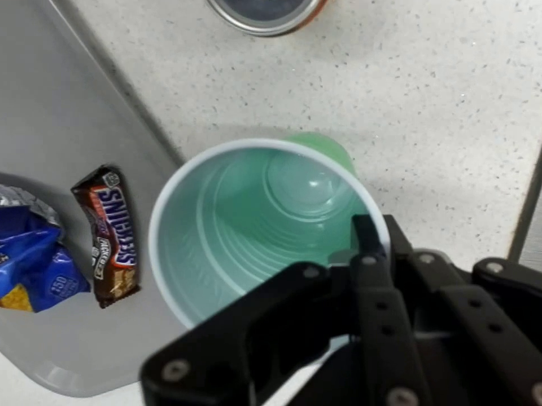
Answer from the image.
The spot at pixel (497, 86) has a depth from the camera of 24.7 centimeters.
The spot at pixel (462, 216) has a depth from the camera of 29.2 centimeters.
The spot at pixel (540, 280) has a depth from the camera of 10.8 centimeters.
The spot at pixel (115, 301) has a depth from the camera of 36.6 centimeters.
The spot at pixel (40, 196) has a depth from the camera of 36.0 centimeters.
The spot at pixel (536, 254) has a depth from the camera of 29.2 centimeters.
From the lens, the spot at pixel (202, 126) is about 30.2 centimeters away.
